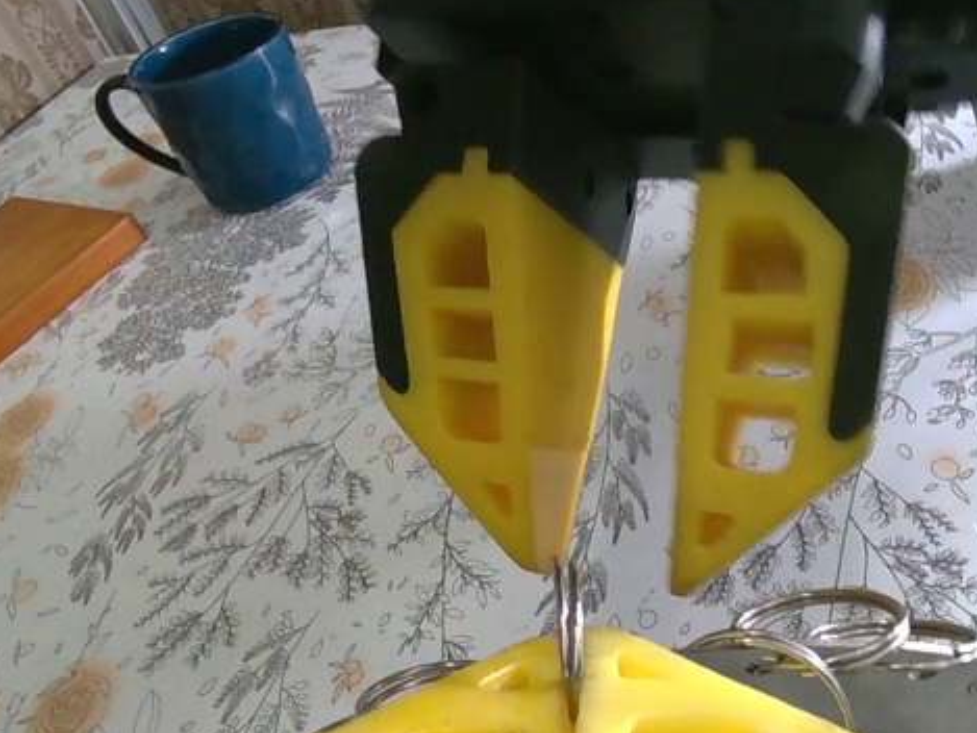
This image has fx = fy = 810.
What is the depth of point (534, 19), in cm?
11.0
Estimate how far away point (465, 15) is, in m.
0.11
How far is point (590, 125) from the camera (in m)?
0.14
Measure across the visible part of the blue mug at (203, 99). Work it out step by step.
Physical span ~ 11.3 cm
Opposite edges: (176, 33), (249, 210)
Span in pixels = sqrt((249 - 176)**2 + (210 - 33)**2) = 191 px
